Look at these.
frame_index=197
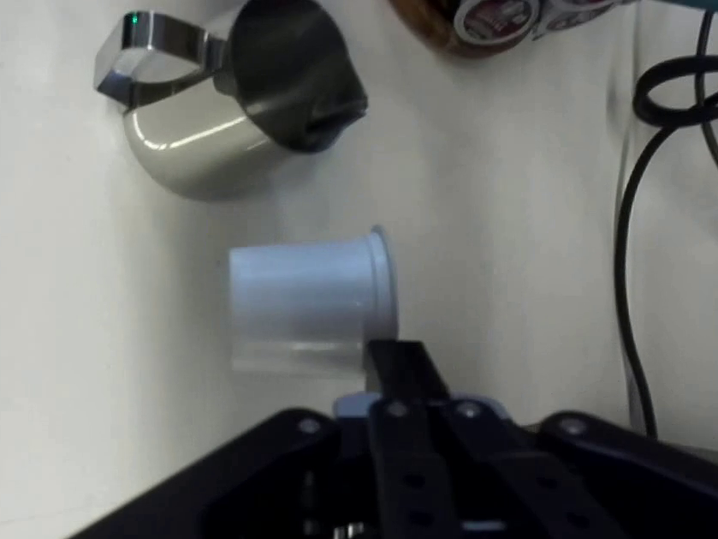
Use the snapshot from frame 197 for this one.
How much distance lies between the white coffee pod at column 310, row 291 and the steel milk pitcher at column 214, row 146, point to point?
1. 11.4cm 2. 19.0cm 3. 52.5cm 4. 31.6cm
1

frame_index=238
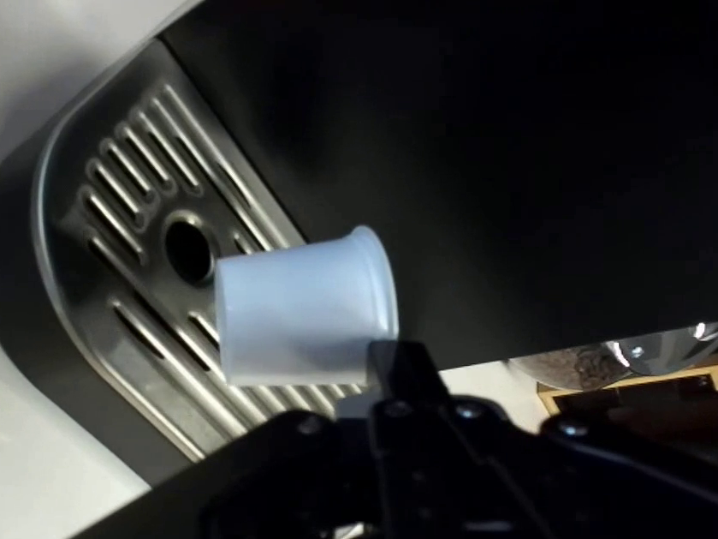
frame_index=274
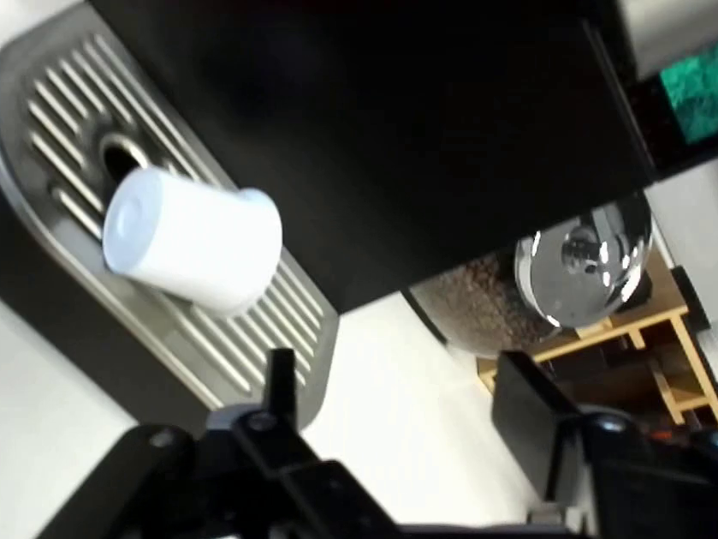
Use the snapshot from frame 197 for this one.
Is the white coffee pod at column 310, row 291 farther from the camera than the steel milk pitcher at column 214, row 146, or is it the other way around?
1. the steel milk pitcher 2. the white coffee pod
1

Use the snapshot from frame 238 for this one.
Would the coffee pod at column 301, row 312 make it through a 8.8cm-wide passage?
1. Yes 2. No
1

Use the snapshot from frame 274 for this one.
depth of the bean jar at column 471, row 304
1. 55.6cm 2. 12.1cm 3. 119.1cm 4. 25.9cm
1

